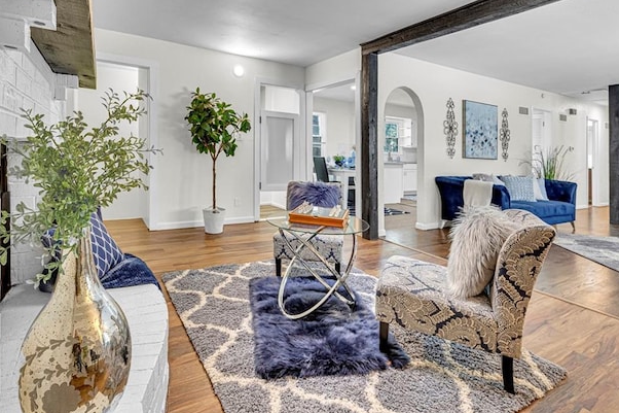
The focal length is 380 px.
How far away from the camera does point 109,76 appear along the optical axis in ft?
20.6

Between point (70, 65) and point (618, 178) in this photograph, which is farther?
point (618, 178)

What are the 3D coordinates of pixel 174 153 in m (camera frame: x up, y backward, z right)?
(0.71, -5.08, -1.83)

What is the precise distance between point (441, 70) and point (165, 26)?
3914mm

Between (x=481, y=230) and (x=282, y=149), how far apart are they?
4615 mm

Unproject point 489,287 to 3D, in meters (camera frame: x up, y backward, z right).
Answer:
(-0.39, -1.81, 0.86)

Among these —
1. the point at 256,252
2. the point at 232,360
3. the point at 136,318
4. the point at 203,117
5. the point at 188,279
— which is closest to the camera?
the point at 136,318

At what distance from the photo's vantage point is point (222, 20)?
4.07 meters

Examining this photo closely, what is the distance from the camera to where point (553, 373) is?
181 cm

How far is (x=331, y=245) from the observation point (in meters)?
2.90

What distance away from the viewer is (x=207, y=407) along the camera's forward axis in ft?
5.00

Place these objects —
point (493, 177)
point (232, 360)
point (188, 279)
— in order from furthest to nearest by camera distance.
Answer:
1. point (493, 177)
2. point (188, 279)
3. point (232, 360)

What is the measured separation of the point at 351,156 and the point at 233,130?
164 inches

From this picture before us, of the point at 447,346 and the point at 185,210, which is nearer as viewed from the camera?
the point at 447,346

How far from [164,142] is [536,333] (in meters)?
4.56

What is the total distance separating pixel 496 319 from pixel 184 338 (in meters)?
1.59

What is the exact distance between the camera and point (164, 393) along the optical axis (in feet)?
4.83

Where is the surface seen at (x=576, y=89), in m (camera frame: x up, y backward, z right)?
(2.22, -7.26, 5.05)

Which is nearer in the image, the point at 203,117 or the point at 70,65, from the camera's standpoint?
the point at 70,65

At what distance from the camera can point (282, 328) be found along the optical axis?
7.07 ft

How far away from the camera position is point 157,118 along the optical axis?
16.2ft

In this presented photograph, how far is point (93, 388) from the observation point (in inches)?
36.3

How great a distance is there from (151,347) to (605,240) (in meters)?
5.67
